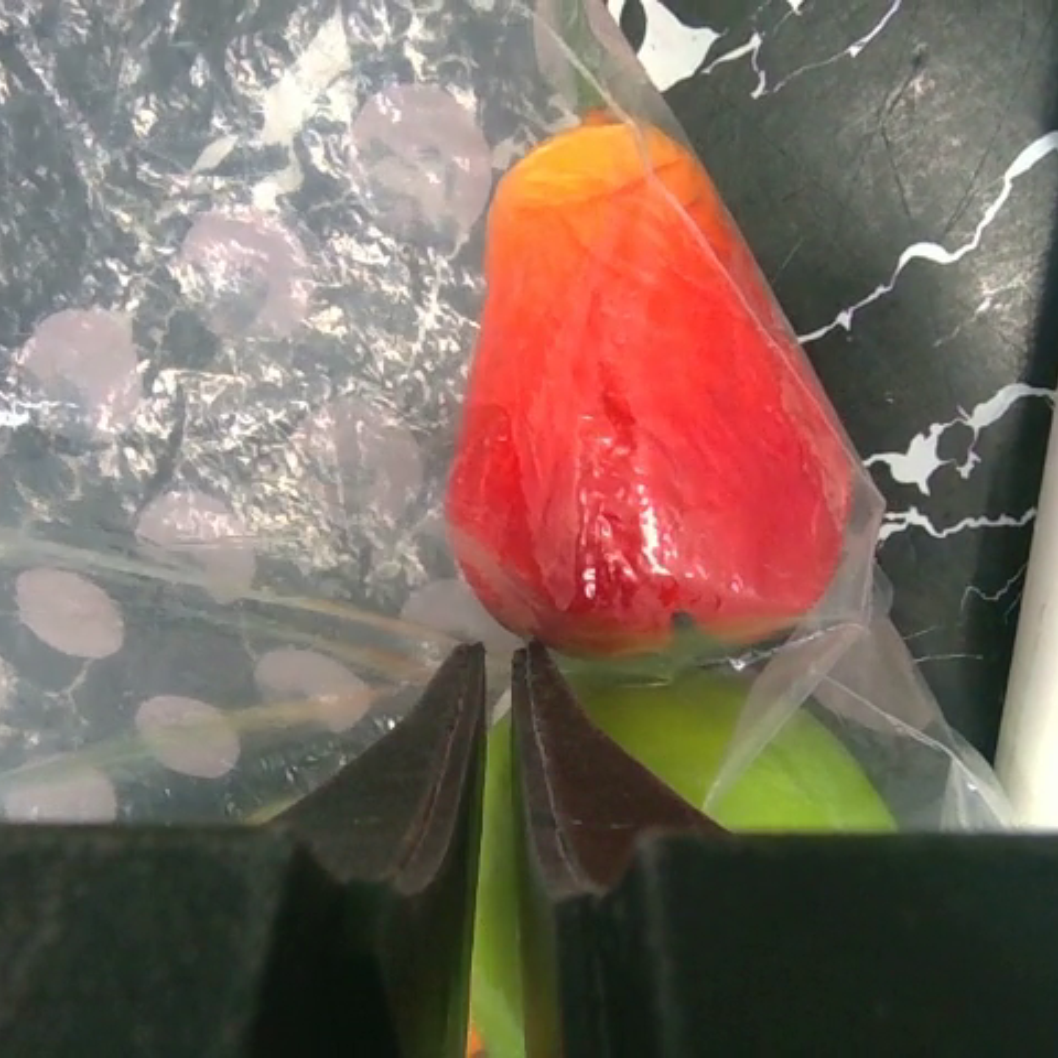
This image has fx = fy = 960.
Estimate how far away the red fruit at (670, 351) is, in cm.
13.8
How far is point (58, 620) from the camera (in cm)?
25.2
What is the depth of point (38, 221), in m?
0.22
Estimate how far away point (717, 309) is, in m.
0.13
